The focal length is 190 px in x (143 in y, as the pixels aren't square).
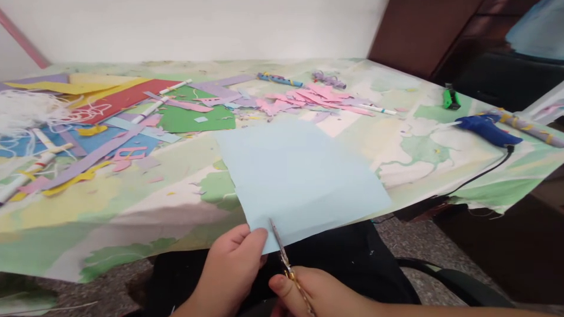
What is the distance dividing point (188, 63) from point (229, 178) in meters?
0.779

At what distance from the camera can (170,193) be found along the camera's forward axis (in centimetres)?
23.0

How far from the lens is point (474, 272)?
70.6 centimetres

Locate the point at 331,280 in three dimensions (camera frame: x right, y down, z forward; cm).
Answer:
(4.7, 15.5, 16.1)

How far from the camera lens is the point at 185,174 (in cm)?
25.7

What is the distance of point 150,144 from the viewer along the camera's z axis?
0.315 metres

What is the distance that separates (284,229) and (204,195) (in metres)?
0.110

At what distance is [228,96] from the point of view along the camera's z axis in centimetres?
48.5

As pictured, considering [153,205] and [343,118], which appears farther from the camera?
[343,118]

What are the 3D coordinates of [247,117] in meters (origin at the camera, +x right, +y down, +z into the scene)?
(-0.070, -0.111, 0.398)

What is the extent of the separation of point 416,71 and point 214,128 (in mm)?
779

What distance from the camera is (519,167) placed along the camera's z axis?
36.6 centimetres

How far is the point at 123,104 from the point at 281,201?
44.7cm

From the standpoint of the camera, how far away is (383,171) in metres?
0.266

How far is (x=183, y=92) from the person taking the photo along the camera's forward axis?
488 millimetres

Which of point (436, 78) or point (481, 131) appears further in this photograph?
point (436, 78)

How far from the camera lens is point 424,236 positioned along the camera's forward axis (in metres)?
0.847

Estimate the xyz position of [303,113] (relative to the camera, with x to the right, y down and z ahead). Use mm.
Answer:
(46, -129, 414)

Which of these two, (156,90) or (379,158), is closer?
(379,158)

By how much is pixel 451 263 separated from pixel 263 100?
1.173 meters

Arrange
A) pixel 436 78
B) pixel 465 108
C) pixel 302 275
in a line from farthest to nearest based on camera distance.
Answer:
pixel 436 78 > pixel 465 108 > pixel 302 275

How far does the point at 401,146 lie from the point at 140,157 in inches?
16.58

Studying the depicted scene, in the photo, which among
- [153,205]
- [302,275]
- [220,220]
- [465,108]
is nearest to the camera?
[302,275]
